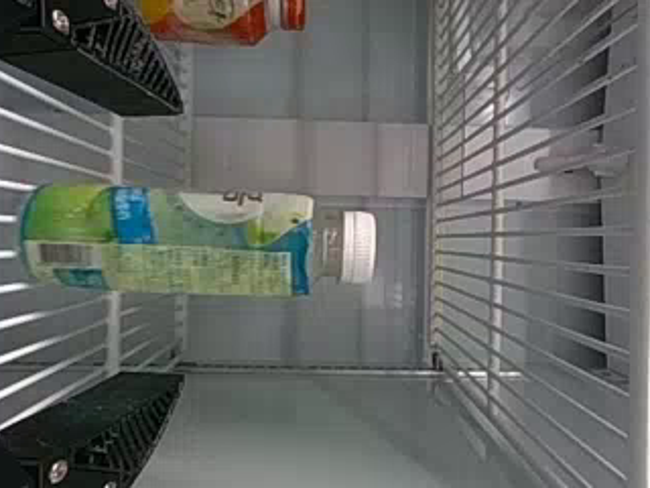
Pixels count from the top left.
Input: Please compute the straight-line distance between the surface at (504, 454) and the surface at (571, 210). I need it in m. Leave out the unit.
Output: 0.323
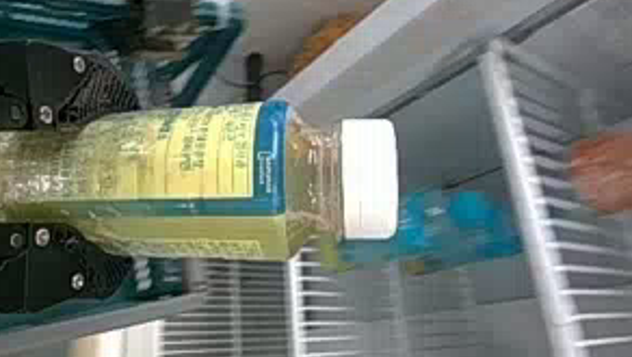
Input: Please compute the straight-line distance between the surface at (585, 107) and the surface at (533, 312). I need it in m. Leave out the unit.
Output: 0.322
